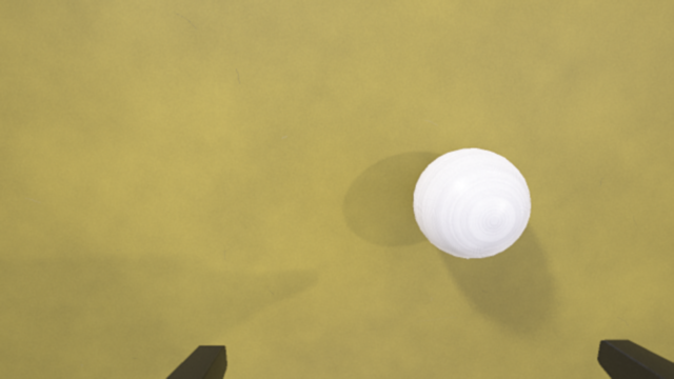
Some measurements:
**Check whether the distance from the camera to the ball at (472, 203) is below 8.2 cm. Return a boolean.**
false

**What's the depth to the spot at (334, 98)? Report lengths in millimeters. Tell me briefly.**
The camera sees the spot at (334, 98) at a depth of 167 mm.

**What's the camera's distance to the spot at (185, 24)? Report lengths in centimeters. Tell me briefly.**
The distance between the lens and the spot at (185, 24) is 15.7 cm.

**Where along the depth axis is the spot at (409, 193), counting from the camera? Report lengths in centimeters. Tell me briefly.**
Measured from the camera, the spot at (409, 193) is 18.1 cm away.

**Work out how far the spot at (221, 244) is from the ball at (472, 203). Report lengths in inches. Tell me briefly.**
The distance of the spot at (221, 244) from the ball at (472, 203) is about 4.9 in.

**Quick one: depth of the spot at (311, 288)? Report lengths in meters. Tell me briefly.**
The distance from the camera to the spot at (311, 288) is 0.192 m.

